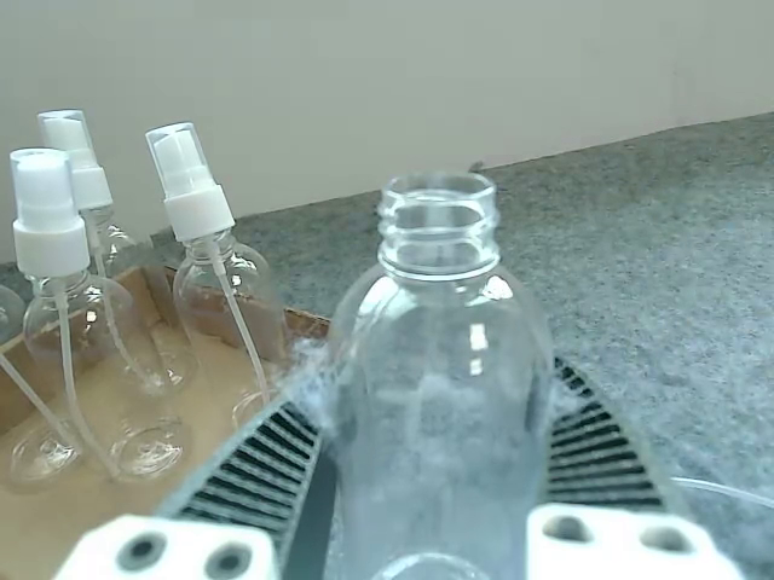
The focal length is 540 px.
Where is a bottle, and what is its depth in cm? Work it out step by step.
Location: (226, 301)
Edge pixels: (173, 286), (256, 251)
Span in pixels = √((256 - 173)² + (286 - 251)²) = 90 px
Real span ≈ 3.7 cm
Distance from the camera = focal length × real span / span in pixels = 540 × 3.7 / 90 = 22.2 cm
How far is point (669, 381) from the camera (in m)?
0.273
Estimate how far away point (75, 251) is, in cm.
19.9
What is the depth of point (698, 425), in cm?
25.0
